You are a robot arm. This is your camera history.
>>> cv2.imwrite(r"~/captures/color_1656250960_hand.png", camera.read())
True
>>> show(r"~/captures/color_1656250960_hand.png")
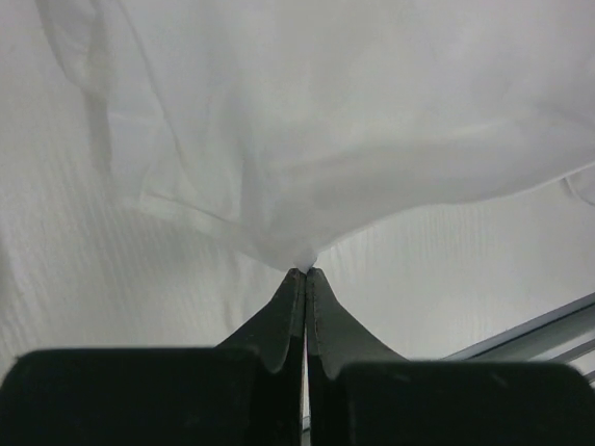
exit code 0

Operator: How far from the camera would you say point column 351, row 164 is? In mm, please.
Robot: 204 millimetres
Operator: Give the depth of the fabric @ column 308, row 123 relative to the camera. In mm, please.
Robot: 191 millimetres
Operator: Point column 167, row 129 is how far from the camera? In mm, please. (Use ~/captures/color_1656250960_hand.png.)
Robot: 169 millimetres
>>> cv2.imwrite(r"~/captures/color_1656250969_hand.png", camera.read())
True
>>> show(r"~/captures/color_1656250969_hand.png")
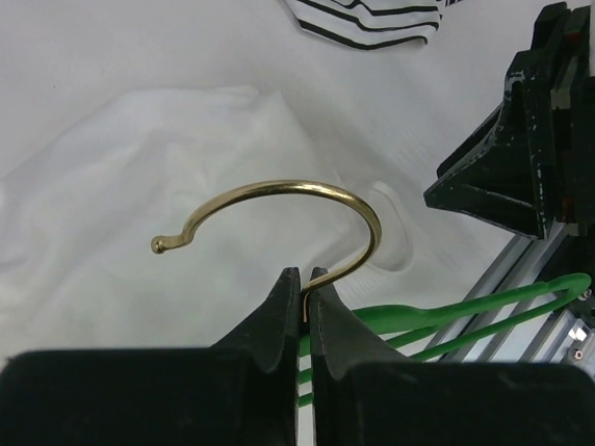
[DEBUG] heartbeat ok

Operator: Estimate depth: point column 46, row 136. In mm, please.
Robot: 262 millimetres
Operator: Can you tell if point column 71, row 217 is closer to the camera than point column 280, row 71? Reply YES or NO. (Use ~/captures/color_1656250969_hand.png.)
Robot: YES
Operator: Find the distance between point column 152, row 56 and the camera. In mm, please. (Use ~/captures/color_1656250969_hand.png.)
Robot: 292 millimetres
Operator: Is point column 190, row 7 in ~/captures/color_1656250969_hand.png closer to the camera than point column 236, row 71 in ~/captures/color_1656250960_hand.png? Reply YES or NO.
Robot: NO
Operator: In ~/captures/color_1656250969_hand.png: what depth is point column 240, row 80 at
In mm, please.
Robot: 308 millimetres
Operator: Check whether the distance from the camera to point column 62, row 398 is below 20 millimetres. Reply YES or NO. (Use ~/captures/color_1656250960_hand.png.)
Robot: NO
